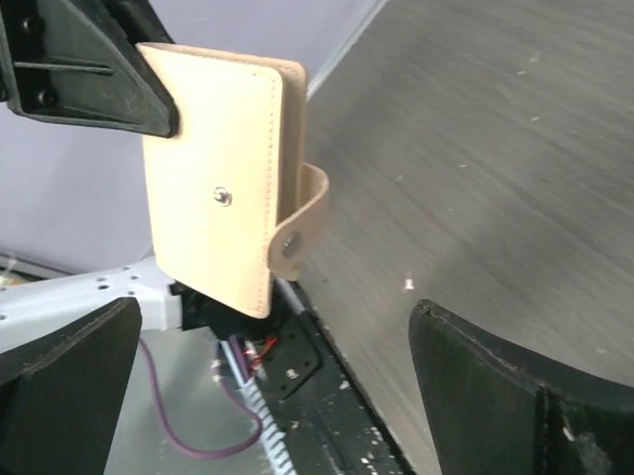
Must the end effector translate rightward to align with the beige-tan leather-like card holder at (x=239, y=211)? Write 1 for yes and 0 for no. 0
Estimate how much forward motion is left before the fingertips draw even with the beige-tan leather-like card holder. A rough figure will do. 49 mm
